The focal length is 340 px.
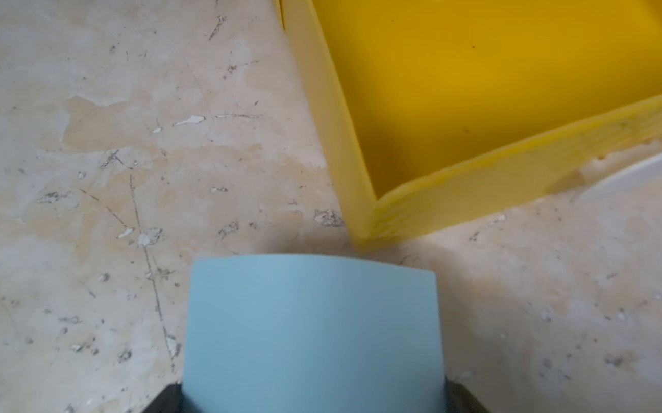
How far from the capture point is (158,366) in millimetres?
122

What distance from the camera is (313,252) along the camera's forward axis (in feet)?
0.46

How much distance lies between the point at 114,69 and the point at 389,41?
13.8cm

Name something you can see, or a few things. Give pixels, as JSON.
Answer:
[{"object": "blue sticky note", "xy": [310, 322]}]

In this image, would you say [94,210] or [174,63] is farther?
[174,63]

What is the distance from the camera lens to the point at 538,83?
0.548ft

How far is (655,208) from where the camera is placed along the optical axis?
15.5 cm

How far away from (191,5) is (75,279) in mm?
141

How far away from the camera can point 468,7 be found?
17.8 cm

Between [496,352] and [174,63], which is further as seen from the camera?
[174,63]

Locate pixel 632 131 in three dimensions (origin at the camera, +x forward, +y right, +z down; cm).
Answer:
(10.2, 8.3, -1.9)

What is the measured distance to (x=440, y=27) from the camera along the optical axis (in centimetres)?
17.4

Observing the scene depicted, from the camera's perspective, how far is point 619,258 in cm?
14.7

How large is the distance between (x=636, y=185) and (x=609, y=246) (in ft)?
0.10

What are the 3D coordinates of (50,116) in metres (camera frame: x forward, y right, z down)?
(0.154, -0.135, -0.041)

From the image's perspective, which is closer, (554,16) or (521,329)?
(521,329)

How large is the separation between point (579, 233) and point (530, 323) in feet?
0.14

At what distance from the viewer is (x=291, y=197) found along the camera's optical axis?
5.79 inches
